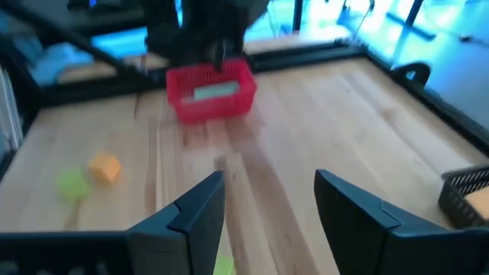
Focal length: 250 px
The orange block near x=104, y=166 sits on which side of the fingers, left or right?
Left, I think.
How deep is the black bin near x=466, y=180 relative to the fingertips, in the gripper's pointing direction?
Looks like 17.7 centimeters.
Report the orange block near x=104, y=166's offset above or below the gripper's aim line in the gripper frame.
Move the gripper 10.3 centimeters down.
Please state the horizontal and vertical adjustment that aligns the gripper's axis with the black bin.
Move 26.3 centimeters right and 10.3 centimeters down.
